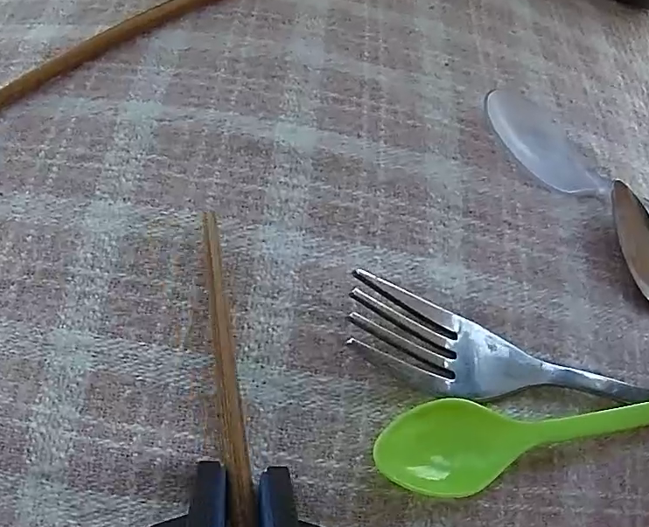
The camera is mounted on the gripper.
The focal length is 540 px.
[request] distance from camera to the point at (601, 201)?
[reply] 18.6 centimeters
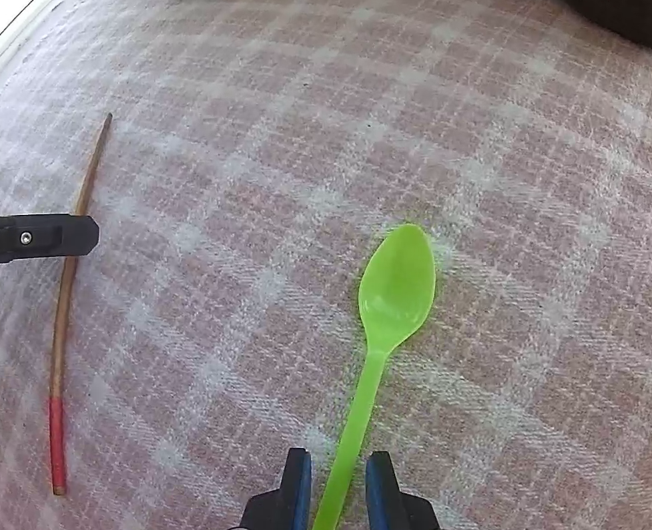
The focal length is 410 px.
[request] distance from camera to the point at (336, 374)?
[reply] 13.6 centimeters
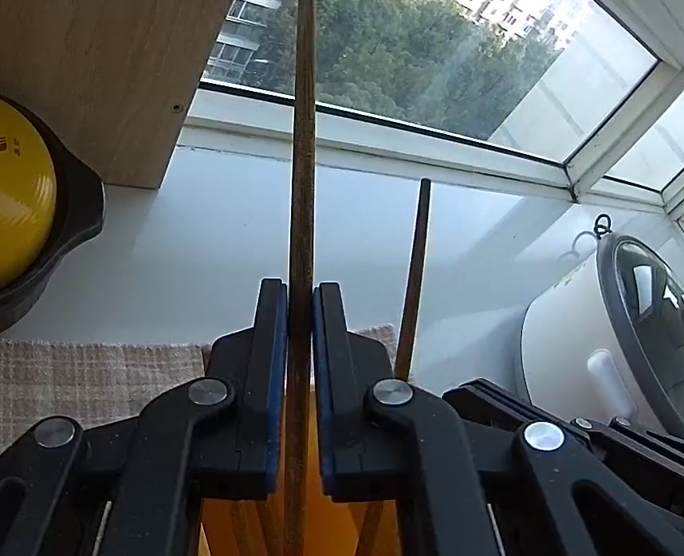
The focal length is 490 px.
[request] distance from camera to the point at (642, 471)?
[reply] 14.8 centimeters
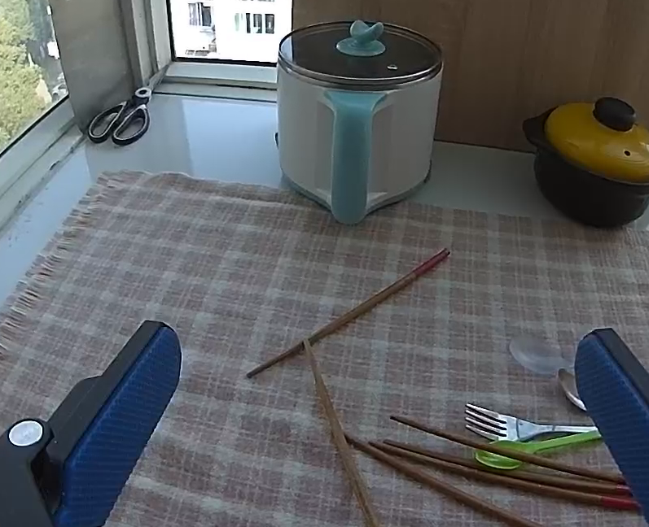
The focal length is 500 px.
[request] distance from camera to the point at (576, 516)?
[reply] 28.7 centimeters
